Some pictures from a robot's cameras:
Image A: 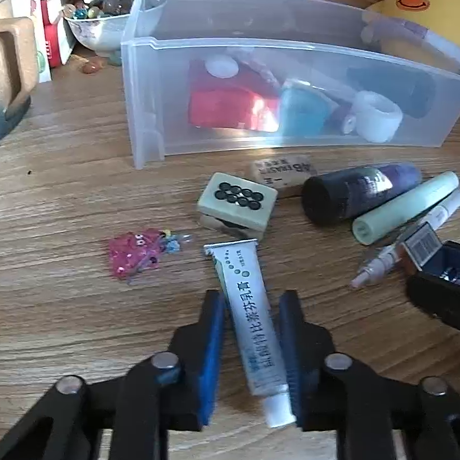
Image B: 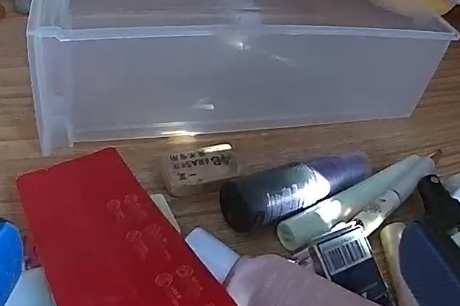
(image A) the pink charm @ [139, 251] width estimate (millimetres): 17
